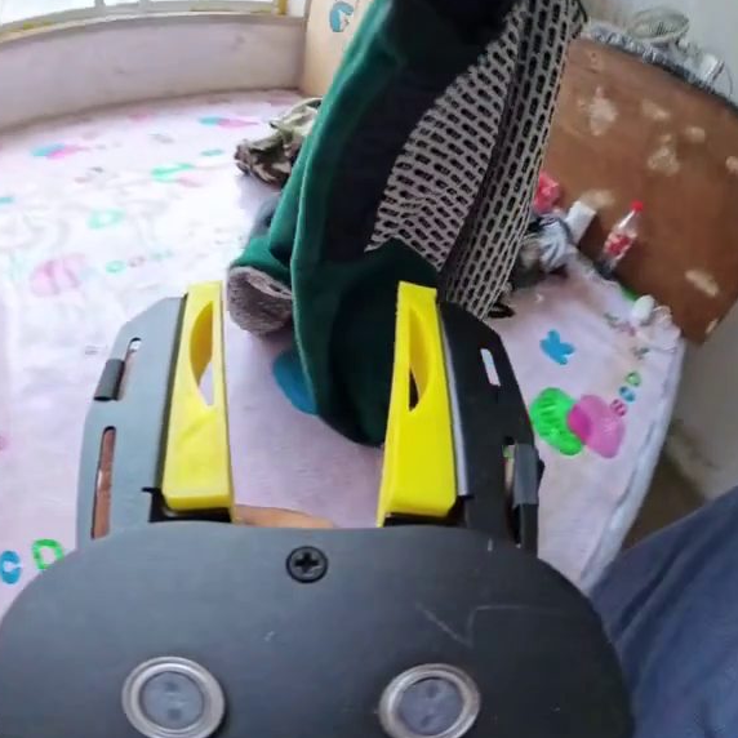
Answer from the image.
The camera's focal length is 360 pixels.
Q1. For the log: distance between the surface at (39, 440) and the surface at (201, 72) in centimeters? Round it.
A1. Roughly 186 cm in a straight line.

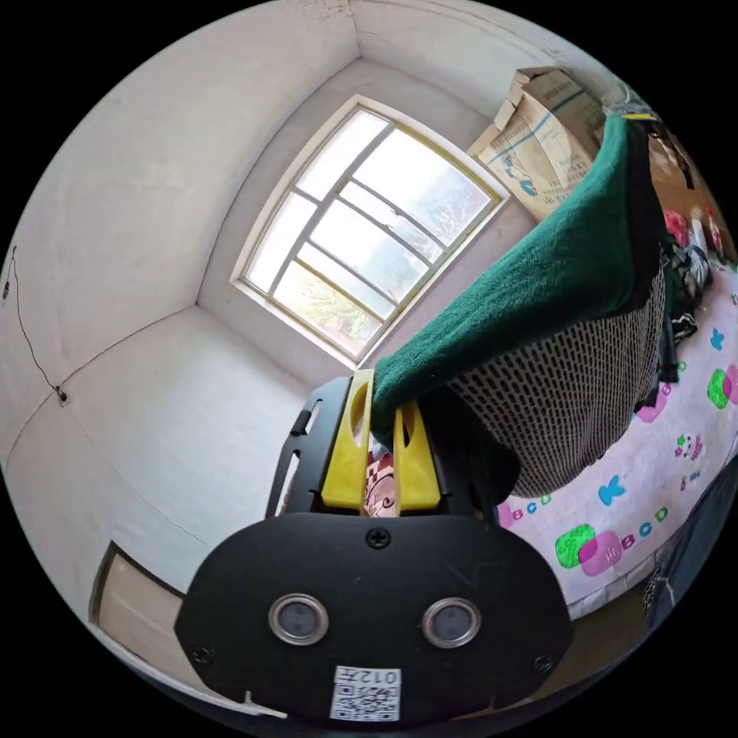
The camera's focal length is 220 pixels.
Q2. For the log: distance between the surface at (309, 207) and the surface at (298, 332) in centimeters? Round it.
A2. Roughly 141 cm in a straight line.

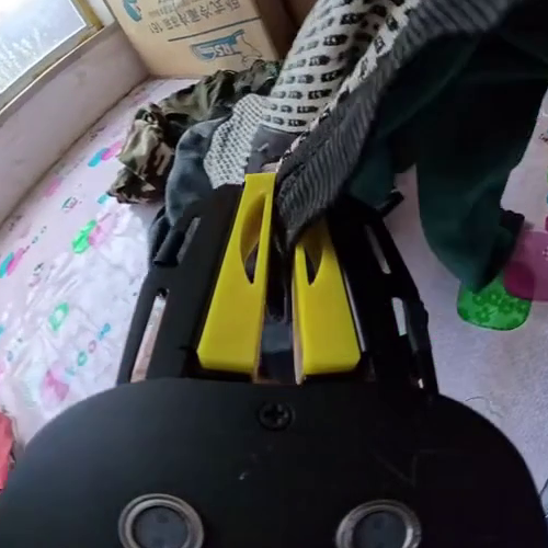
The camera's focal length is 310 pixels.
Q3. For the log: distance between the surface at (494, 397) and the surface at (63, 321) in centimeters? Round it.
A3. Roughly 98 cm in a straight line.

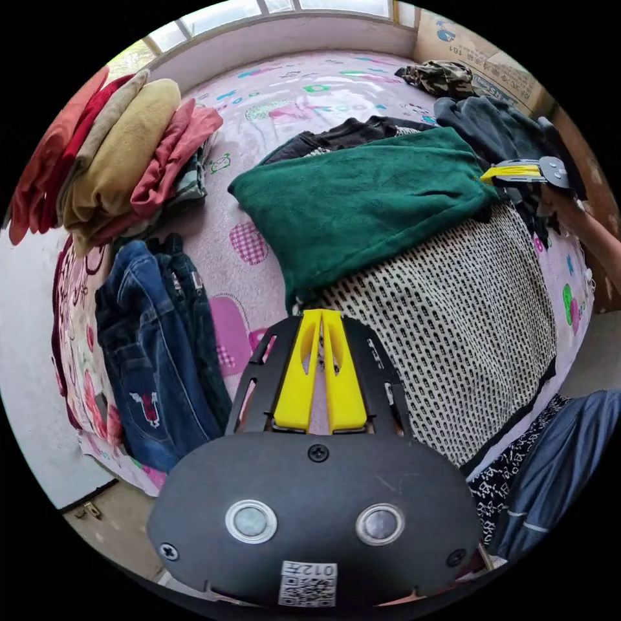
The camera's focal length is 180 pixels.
Q4. For the log: distance between the surface at (294, 176) and the surface at (453, 206) in centimeters? Round it.
A4. Roughly 24 cm in a straight line.

